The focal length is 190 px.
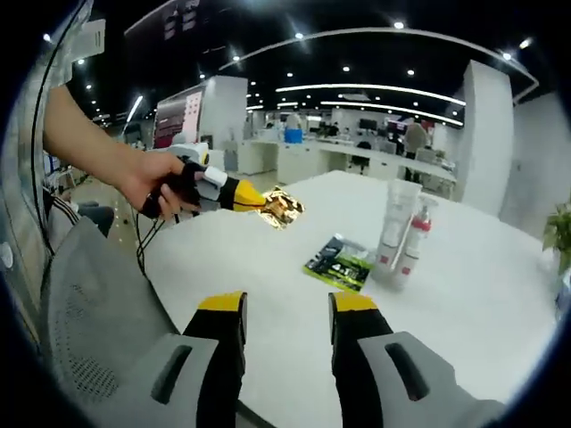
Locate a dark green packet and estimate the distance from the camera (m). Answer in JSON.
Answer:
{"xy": [338, 262], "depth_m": 0.368}

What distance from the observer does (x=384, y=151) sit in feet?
12.129

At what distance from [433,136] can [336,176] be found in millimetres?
5564

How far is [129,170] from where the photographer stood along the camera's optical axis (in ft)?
0.625

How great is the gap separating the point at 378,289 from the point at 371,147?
399.9 cm

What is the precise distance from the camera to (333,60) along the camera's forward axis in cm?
317.2

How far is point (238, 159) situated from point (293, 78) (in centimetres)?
304.0

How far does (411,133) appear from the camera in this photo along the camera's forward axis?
3.294m

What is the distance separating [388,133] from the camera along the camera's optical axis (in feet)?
13.872

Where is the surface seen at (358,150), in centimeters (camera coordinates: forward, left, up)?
(291.6, -118.9, 101.8)

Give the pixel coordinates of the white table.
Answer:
[465, 295]

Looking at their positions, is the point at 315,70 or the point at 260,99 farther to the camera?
the point at 260,99

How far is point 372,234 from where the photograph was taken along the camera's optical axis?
0.476m

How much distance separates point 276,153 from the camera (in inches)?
159.68

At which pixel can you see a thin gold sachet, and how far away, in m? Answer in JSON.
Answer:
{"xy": [283, 207], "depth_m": 0.264}

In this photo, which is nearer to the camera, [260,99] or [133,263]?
[133,263]

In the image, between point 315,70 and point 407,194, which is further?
point 315,70

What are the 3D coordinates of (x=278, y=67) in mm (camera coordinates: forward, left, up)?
(3791, 223, 3648)

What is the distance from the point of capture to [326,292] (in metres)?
0.301

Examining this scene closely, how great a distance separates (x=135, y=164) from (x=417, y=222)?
1.448 ft
